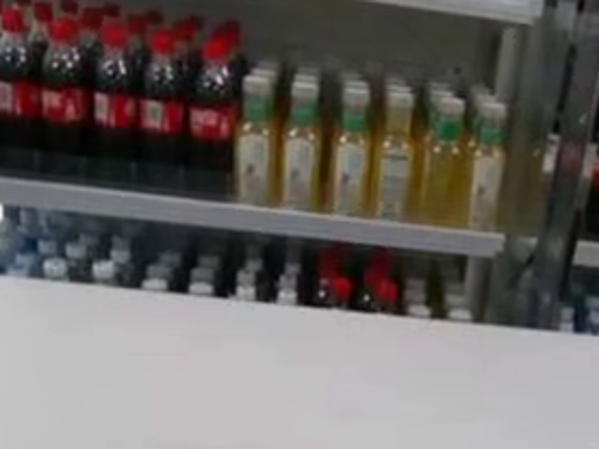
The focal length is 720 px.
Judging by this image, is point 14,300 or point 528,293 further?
point 528,293

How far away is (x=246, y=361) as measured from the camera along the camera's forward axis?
0.52 metres

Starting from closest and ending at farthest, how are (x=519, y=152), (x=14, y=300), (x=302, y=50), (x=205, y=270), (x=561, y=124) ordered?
1. (x=14, y=300)
2. (x=561, y=124)
3. (x=519, y=152)
4. (x=205, y=270)
5. (x=302, y=50)

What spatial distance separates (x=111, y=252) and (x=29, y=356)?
771 millimetres

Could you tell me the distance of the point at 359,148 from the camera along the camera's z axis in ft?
3.68

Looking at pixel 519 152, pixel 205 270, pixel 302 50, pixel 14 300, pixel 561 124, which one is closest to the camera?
pixel 14 300

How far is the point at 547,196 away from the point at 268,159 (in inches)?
16.79

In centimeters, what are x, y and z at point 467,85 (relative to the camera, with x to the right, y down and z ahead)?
(29.5, -24.1, 124.8)

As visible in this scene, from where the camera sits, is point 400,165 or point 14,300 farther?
point 400,165

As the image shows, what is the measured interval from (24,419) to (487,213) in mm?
845

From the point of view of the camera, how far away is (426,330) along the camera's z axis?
1.922 feet

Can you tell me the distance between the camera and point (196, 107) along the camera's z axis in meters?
1.12

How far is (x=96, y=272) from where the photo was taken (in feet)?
3.91

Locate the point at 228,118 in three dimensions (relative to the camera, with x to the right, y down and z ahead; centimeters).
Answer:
(-10.2, -15.8, 112.8)

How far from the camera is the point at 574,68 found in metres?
0.96

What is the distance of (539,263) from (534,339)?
46.7cm

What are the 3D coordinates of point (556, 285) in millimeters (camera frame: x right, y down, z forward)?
(385, 89, 1029)

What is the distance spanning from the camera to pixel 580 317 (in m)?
1.25

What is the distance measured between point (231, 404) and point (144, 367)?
0.07m

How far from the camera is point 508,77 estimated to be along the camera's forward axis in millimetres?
1371

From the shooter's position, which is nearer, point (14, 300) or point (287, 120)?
point (14, 300)

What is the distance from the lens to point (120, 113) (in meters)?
1.13

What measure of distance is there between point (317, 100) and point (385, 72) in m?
0.25
